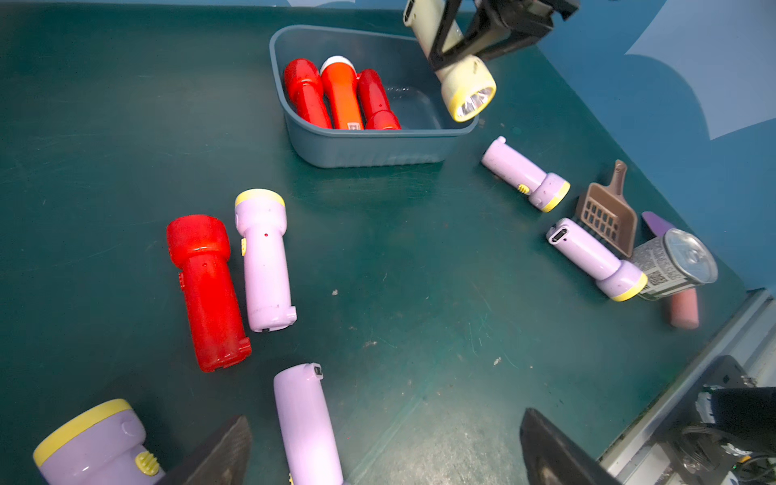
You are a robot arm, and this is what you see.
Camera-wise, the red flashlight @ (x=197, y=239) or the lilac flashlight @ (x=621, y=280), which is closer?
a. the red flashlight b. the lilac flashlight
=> a
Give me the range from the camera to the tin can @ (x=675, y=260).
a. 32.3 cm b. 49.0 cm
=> a
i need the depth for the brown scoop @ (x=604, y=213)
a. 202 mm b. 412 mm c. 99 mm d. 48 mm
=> b
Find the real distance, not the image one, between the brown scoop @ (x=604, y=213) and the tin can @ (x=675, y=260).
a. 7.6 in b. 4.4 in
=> b
